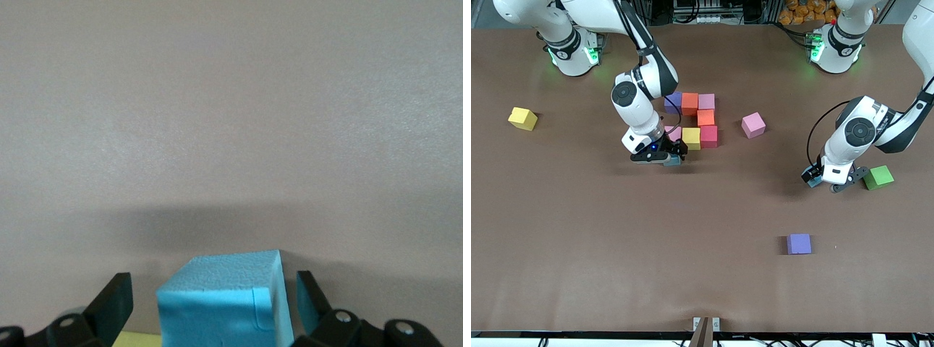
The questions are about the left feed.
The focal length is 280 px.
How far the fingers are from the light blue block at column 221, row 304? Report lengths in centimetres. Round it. Around 4 centimeters to the light blue block at column 221, row 304.
